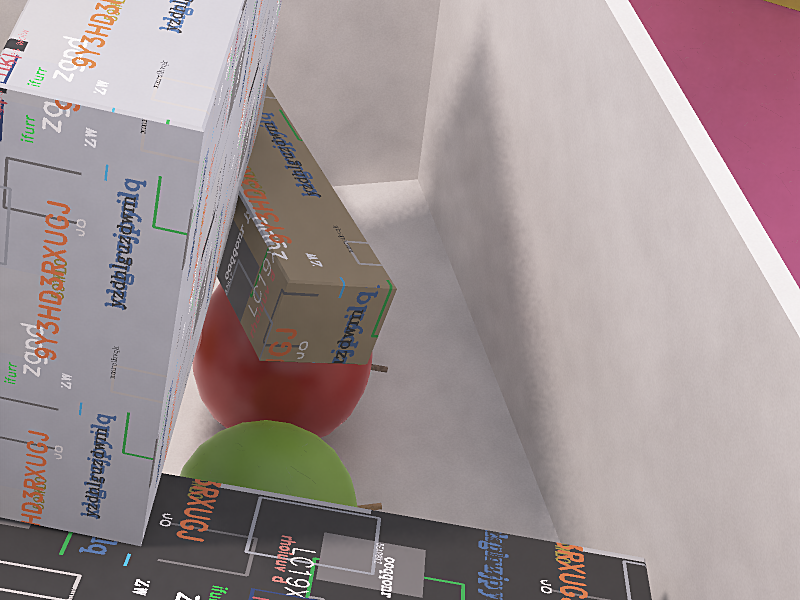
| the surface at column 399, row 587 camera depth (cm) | 54.2 |
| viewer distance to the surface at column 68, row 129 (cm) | 44.0 |
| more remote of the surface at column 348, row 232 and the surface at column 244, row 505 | surface at column 348, row 232 |
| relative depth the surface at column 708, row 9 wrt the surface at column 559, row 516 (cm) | 160.2 |
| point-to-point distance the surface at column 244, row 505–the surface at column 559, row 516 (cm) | 17.8 |
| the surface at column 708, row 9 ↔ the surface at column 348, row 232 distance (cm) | 173.4 |
